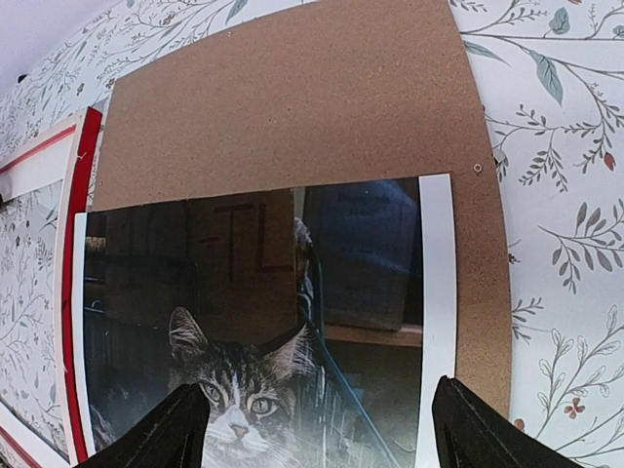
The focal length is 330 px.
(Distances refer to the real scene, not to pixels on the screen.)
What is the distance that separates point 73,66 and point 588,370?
59.3 cm

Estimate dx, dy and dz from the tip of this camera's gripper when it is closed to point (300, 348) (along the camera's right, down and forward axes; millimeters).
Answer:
(-8, 10, 77)

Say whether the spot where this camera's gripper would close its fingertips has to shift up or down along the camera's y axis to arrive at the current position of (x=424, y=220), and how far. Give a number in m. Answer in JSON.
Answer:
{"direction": "up", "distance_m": 0.058}

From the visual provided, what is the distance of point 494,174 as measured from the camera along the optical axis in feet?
0.49

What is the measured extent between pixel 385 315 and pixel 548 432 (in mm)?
115

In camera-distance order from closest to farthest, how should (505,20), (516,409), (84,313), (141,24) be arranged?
(516,409)
(505,20)
(84,313)
(141,24)

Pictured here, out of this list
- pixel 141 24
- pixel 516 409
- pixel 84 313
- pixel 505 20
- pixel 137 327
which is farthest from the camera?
pixel 141 24

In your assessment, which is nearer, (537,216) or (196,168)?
(537,216)

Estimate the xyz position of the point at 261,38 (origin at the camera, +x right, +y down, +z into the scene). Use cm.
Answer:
(-3.8, -14.2, 21.5)

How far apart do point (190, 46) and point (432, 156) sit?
0.22m

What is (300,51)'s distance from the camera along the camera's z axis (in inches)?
7.91

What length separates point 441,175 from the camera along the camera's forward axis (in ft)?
0.52

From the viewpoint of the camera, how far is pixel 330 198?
178mm

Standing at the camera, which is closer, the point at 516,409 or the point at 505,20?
the point at 516,409

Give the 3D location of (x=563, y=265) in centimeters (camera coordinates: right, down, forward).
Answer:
(12.7, 1.7, 13.6)

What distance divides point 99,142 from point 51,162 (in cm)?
11.1

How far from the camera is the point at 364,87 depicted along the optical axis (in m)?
0.18

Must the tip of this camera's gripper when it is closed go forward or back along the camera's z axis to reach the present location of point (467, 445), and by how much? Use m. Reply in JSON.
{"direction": "back", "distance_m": 0.022}

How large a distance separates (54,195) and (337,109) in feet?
1.04

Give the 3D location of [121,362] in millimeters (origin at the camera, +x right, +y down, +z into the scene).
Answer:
(-146, 99, 210)

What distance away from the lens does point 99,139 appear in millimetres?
261

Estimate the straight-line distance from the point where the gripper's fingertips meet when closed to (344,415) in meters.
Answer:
0.08

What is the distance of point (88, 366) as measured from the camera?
0.729 feet

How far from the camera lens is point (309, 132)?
7.41 inches

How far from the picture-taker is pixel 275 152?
0.634ft

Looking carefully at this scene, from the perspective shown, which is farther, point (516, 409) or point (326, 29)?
point (326, 29)

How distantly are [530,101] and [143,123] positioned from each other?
0.28 meters
